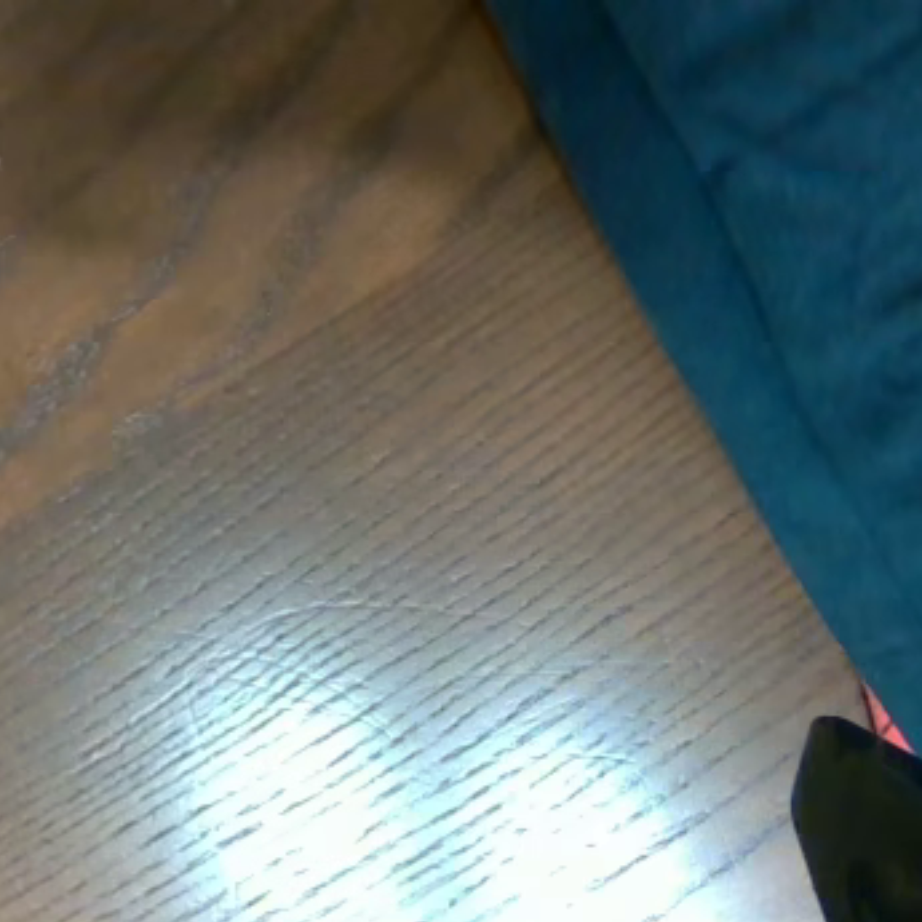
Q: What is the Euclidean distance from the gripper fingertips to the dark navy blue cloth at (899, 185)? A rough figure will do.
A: 15 cm
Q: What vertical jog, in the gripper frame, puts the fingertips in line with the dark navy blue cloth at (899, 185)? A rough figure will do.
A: up by 5 cm
